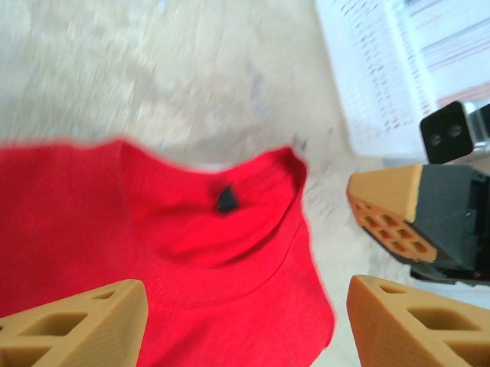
[INFO] camera-to-red cloth seen at (153, 229) distance: 14.6 cm
[INFO] the red cloth seen at (153, 229) L/R of the gripper: left
